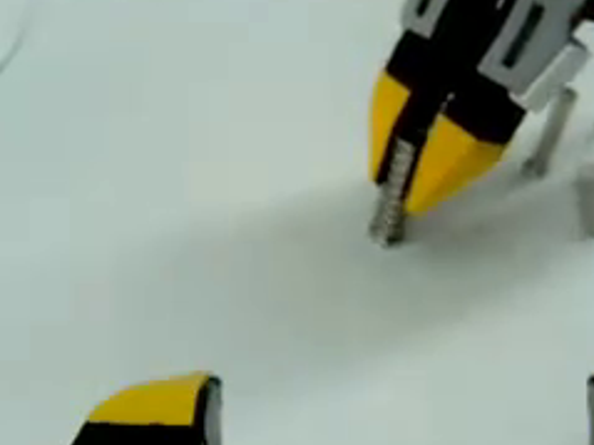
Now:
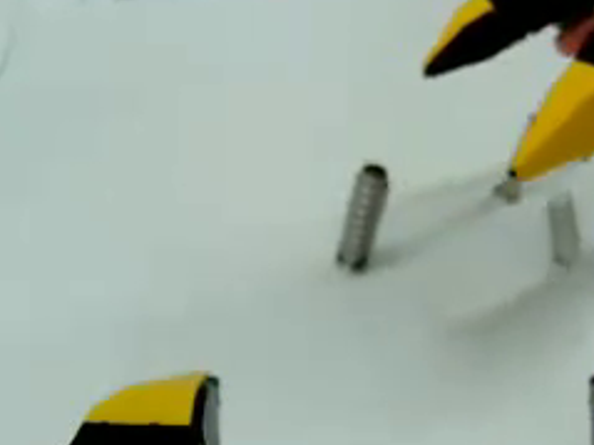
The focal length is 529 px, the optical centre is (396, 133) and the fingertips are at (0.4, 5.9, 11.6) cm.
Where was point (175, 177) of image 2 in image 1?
[189, 157]
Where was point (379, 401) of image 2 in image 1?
[399, 382]
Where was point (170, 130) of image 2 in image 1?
[186, 109]
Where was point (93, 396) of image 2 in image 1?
[96, 396]
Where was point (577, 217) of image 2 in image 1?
out of view
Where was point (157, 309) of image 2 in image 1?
[167, 293]
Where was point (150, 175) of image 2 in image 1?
[165, 154]
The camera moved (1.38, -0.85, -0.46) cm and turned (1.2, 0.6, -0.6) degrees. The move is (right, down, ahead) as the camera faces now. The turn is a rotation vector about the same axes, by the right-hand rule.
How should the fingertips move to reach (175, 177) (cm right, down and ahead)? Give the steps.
Match in image 1: (189, 157)
Lens distortion: too large to triangulate
Depth: about 27.1 cm
Right of the camera: about -12.1 cm
Down from the camera: about 2.4 cm
Offset = (right, down, depth) - fingertips = (-12.1, 2.4, 27.1) - (0.4, 5.9, 11.6) = (-12.5, -3.5, 15.5) cm
Is that point where the fingertips would close? no
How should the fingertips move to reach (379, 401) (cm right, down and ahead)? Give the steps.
Match in image 1: (399, 382)
Lens distortion: too large to triangulate
Depth: about 19.4 cm
Right of the camera: about -0.7 cm
Down from the camera: about 10.8 cm
Offset = (right, down, depth) - fingertips = (-0.7, 10.8, 19.4) - (0.4, 5.9, 11.6) = (-1.1, 4.9, 7.8) cm
Is that point where the fingertips would close? no
